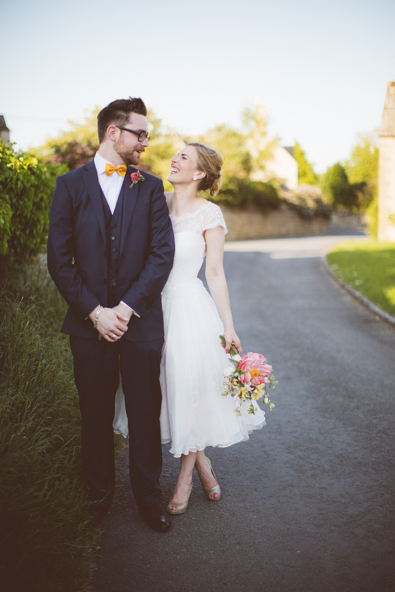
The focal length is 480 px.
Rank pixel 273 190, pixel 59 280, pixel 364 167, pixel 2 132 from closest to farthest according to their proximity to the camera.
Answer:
pixel 59 280
pixel 2 132
pixel 273 190
pixel 364 167

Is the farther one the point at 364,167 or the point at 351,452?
the point at 364,167

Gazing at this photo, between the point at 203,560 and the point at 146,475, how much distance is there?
0.61 m

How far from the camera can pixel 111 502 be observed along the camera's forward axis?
3.23 meters

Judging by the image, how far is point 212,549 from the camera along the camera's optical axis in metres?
2.77

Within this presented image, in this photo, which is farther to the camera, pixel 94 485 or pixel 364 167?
pixel 364 167

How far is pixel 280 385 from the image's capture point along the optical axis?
5629mm

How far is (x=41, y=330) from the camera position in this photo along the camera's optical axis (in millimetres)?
4730

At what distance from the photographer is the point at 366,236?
34938 millimetres

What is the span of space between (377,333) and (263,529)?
5.64 m

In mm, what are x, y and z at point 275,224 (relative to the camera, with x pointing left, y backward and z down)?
(-6112, -37344, -5628)

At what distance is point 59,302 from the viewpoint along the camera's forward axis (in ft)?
19.2

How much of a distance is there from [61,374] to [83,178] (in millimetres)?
1948

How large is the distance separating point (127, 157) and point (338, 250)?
65.0 ft

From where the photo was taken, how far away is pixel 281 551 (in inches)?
108

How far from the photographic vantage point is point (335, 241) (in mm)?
28906

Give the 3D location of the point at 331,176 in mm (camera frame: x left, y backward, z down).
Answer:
(-15852, -56219, -14153)

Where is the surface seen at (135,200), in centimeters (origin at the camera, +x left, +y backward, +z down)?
(38, -289, -58)

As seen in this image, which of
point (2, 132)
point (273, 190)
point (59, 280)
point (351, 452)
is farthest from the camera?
point (273, 190)

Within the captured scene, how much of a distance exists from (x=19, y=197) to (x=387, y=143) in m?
22.1

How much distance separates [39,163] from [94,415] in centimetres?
395

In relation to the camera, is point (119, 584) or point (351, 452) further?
point (351, 452)

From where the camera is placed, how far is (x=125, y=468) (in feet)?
12.5
